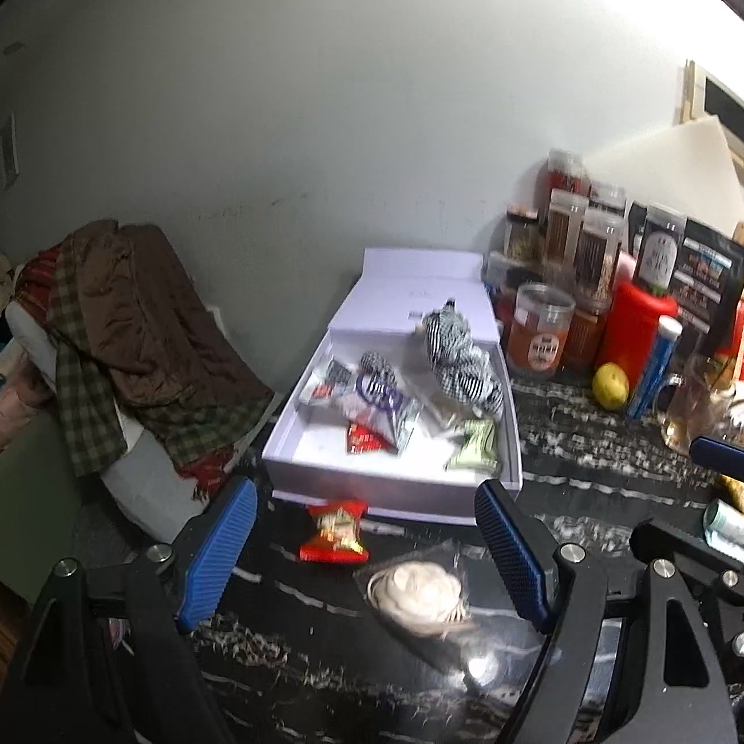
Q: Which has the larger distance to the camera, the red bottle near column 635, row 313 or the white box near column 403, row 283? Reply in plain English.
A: That's the white box.
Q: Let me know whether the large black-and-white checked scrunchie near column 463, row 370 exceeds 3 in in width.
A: No.
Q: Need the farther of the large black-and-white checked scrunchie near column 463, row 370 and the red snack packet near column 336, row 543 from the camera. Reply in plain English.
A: The large black-and-white checked scrunchie.
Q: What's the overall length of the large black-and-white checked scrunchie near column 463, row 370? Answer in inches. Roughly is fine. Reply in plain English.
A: 5 in, roughly.
